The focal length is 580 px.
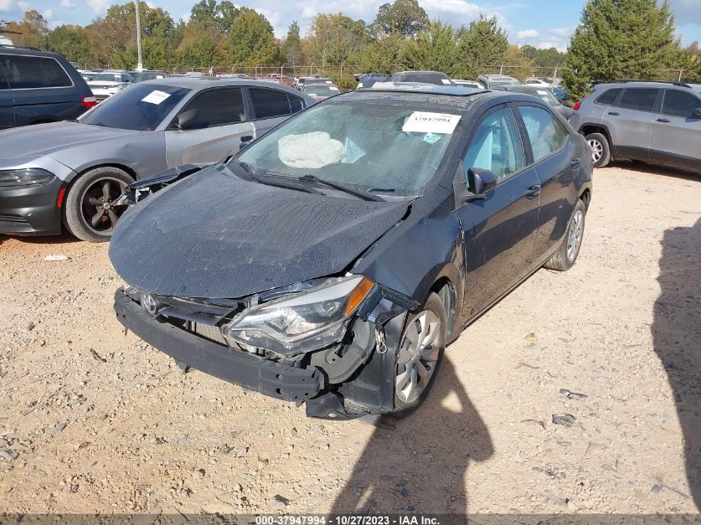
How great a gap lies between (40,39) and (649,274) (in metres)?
88.9

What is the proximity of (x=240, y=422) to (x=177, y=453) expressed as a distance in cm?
38

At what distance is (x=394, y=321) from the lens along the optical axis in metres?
2.82

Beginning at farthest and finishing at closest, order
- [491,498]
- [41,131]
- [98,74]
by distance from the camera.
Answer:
[98,74] > [41,131] > [491,498]

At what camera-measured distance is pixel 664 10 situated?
92.5 ft

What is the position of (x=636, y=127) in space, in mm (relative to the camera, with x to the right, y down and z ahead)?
(5355, -2528, 10824)

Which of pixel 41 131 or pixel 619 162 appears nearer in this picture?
pixel 41 131

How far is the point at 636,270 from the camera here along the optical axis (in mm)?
5718

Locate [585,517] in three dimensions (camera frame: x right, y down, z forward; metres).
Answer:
(1.07, 1.16, 2.61)

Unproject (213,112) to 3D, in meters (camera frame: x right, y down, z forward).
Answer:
(-1.56, -1.71, 6.58)

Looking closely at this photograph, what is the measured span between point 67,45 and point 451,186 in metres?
86.6

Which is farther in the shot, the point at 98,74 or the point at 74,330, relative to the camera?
the point at 98,74

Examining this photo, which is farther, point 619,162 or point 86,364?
point 619,162

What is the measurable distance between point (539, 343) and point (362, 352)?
6.58 ft

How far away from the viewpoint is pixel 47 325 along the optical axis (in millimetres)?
4139

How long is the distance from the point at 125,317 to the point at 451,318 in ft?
6.05

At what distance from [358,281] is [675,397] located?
89.9 inches

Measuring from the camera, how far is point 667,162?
1055cm

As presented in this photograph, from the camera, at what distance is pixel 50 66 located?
338 inches

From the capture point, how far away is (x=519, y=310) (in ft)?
15.6

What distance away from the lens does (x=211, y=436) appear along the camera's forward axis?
3.06 m

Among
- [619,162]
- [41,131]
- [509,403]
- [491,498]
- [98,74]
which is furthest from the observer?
[98,74]

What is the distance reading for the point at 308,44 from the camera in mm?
78490
